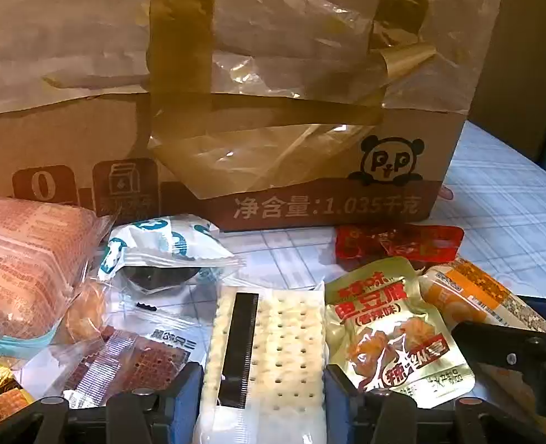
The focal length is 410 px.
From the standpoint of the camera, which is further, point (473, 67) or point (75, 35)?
point (473, 67)

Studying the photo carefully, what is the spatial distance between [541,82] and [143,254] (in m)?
0.79

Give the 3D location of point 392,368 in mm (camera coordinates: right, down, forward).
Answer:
(43, 51, 136)

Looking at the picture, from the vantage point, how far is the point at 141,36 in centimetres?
15.4

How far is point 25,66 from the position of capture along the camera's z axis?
5.69 inches

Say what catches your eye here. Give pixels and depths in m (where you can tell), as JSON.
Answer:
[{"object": "blue-and-white pouch", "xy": [168, 251], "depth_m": 0.178}, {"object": "clear-wrapped cracker pack", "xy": [269, 354]}, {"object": "gold tofu-snack pouch", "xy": [396, 339], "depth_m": 0.145}, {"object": "tall taped carton", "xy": [214, 166], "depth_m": 0.199}]

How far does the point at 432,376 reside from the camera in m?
0.13

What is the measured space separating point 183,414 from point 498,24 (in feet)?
2.51

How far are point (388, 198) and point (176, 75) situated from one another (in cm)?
14.4

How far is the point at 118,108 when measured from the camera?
17.0 cm

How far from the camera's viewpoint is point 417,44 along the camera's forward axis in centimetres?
19.1

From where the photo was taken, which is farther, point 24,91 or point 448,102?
point 448,102

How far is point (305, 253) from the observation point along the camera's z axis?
219mm

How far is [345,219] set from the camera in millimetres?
245

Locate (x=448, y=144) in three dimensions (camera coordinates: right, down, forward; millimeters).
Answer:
(108, -50, 236)

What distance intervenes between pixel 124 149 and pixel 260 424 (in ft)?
0.44

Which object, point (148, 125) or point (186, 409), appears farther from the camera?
point (148, 125)

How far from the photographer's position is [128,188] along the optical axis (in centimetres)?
19.5
